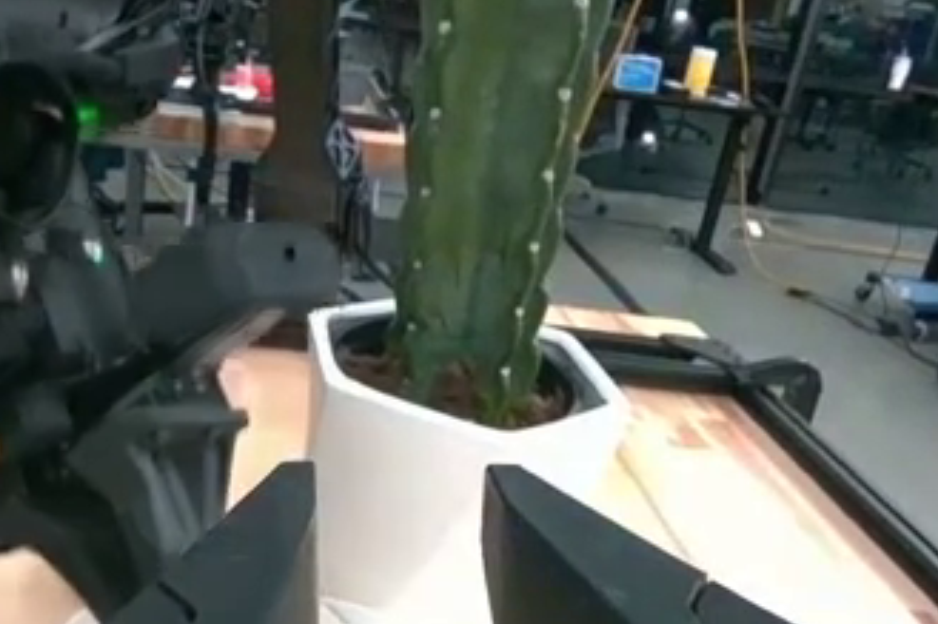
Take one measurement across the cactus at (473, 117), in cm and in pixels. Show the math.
Real span ≈ 6.3 cm
Endpoints: (414, 107), (576, 136)
Apparent span = √((576 − 414)² + (136 − 107)²) = 165 px
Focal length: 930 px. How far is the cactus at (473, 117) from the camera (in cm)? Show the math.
Depth = focal length × real span ÷ apparent span = 930 × 6.3 ÷ 165 = 35.5 cm
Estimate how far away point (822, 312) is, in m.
4.057
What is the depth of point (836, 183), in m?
4.819
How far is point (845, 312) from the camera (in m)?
4.085
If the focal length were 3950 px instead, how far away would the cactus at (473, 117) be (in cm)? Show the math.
Depth = focal length × real span ÷ apparent span = 3950 × 6.3 ÷ 165 = 150.8 cm
